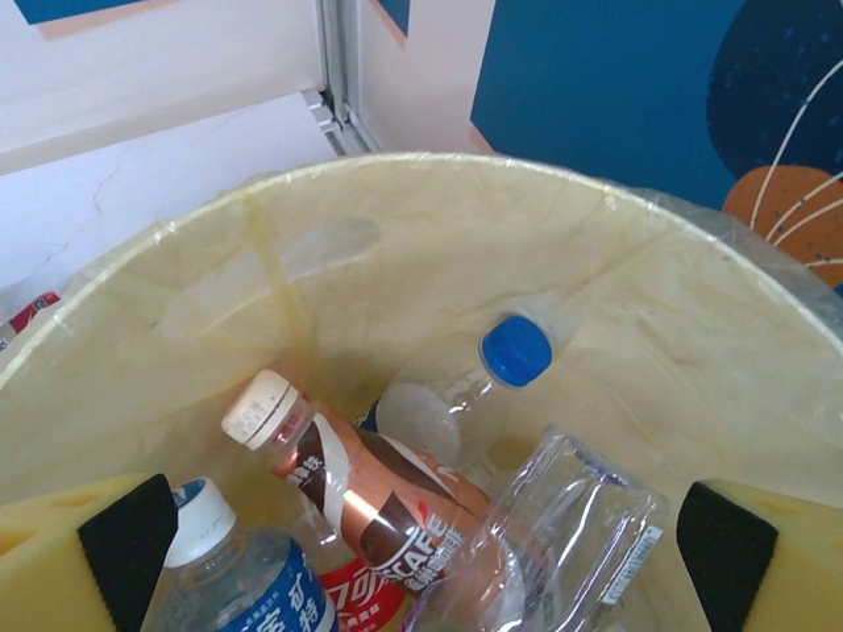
**fingertips to the bottle located at (241, 579), forward component along the gripper's axis only (cm)? Number only.**
6.5

**What planar move lines the claw up with the bottle located at (241, 579), no forward motion (cm)?**
left 7.2, then down 11.3

**sideways move needed to align with the bin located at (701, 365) (cm)?**
right 10.5

